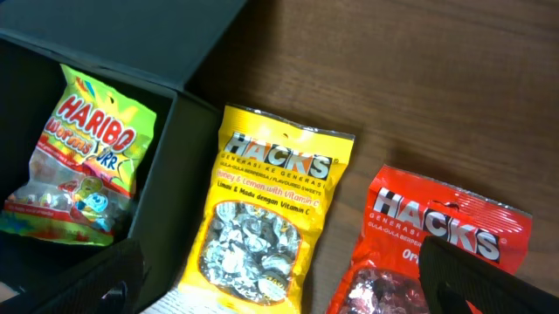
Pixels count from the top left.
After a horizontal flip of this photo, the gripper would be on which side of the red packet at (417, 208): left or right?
Right.

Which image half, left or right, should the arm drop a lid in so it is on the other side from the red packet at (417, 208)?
Left.

